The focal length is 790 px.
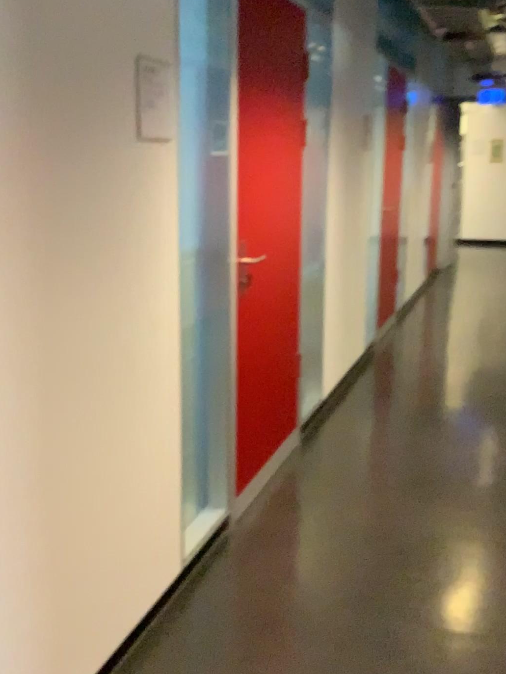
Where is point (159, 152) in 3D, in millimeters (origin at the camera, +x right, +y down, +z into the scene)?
(-265, -524, 2232)

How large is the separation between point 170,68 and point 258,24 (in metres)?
0.97

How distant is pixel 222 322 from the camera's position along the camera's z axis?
3.08 m

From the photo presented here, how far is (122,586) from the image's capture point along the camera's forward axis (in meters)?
2.28

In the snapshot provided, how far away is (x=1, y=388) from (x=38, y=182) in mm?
450

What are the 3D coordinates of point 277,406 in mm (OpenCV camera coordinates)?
(102, 291, 3339)

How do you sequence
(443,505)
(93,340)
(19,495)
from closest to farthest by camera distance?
(19,495), (93,340), (443,505)

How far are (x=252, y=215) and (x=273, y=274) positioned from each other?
0.84 ft

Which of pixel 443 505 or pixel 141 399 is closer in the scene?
pixel 141 399

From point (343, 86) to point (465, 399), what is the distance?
2.10 meters

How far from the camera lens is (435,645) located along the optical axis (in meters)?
2.42

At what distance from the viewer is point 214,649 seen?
7.84 feet

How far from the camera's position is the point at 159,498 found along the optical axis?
96.5 inches

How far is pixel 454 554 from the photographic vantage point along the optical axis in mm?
2966

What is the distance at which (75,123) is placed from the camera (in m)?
1.81

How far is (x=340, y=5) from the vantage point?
3683 mm

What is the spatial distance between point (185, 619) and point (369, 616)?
0.58 metres

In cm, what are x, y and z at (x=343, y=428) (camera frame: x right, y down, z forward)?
(50, 51, 444)

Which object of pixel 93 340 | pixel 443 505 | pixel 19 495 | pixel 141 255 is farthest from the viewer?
pixel 443 505

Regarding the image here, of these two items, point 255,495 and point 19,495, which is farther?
point 255,495

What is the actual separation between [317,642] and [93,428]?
1.01 m

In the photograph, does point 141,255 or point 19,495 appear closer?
point 19,495

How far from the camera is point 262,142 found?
307cm
